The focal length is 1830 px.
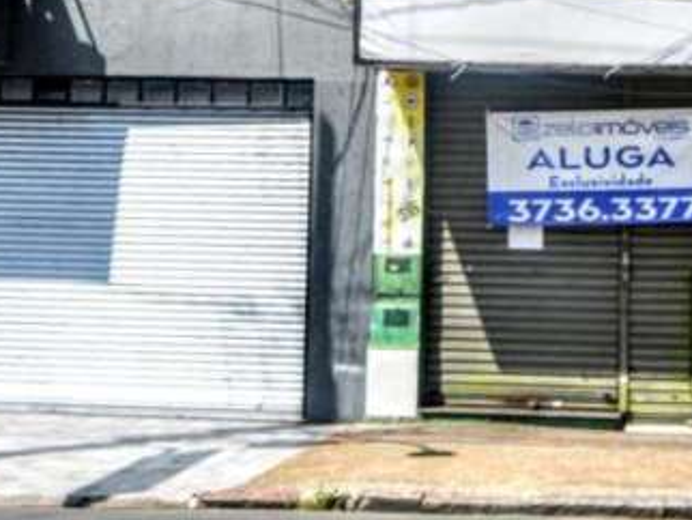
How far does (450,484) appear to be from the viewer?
43.8 feet

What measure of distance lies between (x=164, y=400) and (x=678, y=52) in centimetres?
595

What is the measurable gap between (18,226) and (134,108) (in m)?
1.65

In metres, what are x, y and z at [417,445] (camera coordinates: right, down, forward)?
(0.61, 1.57, 15.60)

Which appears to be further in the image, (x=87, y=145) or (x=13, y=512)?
(x=87, y=145)

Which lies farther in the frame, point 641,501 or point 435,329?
point 435,329

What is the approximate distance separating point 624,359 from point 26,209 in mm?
6002

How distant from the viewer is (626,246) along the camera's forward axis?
1735cm

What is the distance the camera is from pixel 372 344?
17.4m

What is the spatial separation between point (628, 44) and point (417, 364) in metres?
3.60

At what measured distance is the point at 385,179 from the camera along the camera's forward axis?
17415 millimetres

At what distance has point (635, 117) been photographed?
17177mm

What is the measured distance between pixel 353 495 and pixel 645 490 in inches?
80.7

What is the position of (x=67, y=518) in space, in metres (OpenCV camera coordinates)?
(-1.92, 1.79, 12.64)

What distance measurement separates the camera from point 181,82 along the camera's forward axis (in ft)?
59.0

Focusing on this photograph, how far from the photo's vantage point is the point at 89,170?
18.0 m

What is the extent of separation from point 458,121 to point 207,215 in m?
2.61

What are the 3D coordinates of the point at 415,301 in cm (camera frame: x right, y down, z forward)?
(66, 39, 1732)

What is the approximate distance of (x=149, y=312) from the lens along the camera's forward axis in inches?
704

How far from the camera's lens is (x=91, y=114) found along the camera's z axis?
709 inches
